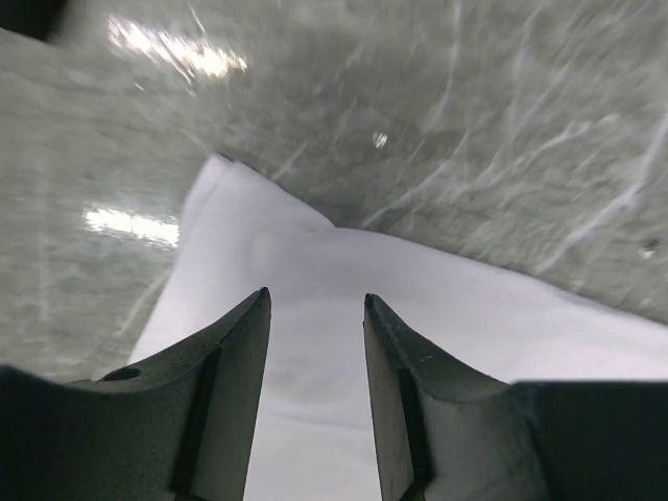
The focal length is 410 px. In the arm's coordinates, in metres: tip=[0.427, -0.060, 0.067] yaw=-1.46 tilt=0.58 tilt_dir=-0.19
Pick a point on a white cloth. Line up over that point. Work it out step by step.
White cloth: pixel (252, 237)
Spot straight below the gripper: (299, 252)
Offset right in the picture ≈ -0.022 m
Offset up in the picture ≈ 0.009 m
Picture right, in the arm's axes = (cos(yaw), sin(yaw)) = (cos(-1.46), sin(-1.46)) = (0.111, -0.994)
Picture up, in the arm's axes = (-sin(yaw), cos(yaw)) = (0.994, 0.111)
Move = offset right × picture right + offset up × picture up = -0.022 × (0.111, -0.994) + 0.009 × (0.994, 0.111) = (0.007, 0.023) m
Goal = tip + move = (0.427, -0.060) + (0.007, 0.023) = (0.434, -0.037) m
Length of the move = √(0.007² + 0.023²) = 0.024 m
Lined up before moving (within 0.02 m)? 0.024 ≥ 0.02, so no
